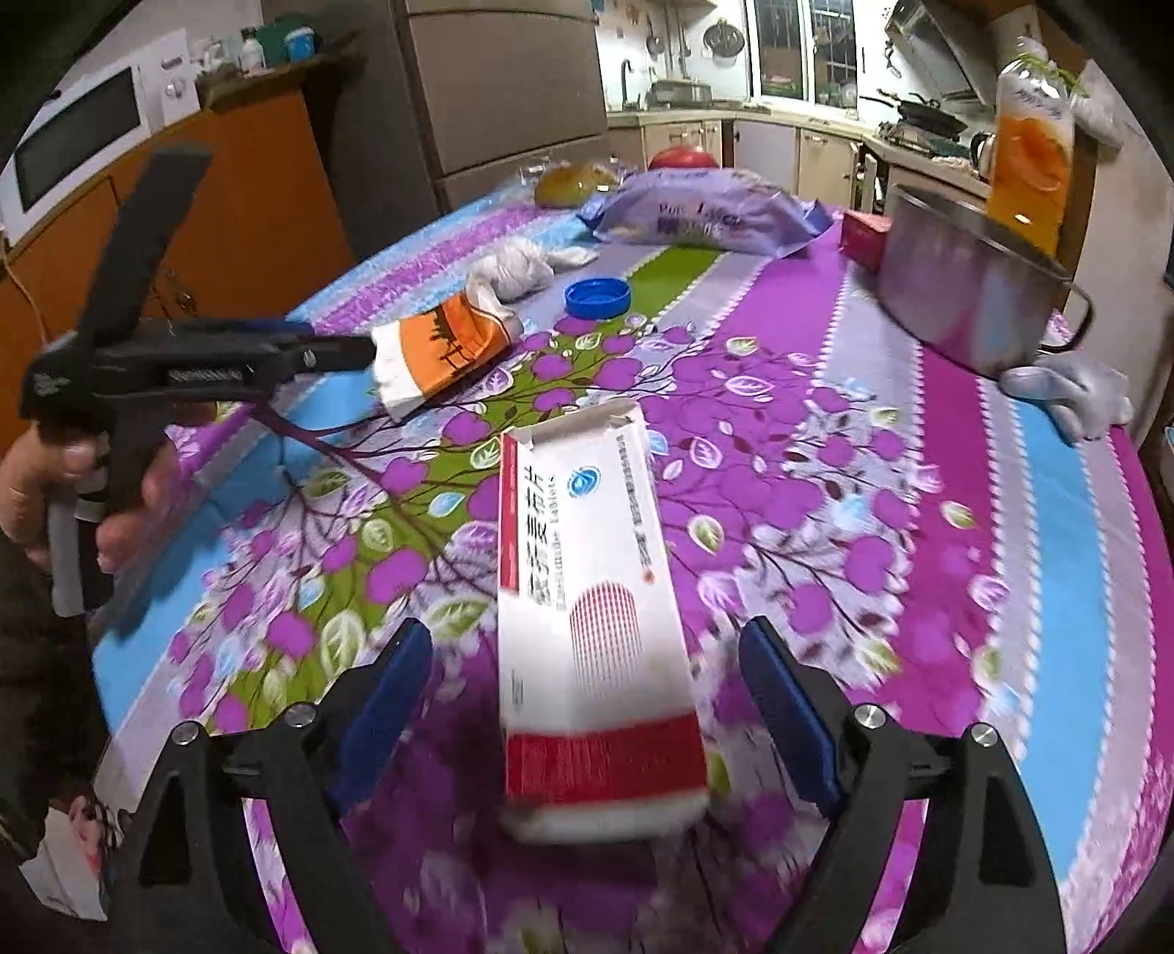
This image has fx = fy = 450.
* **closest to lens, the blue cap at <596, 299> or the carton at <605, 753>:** the carton
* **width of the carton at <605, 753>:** 1.9 inches
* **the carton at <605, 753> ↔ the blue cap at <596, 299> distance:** 9.7 inches
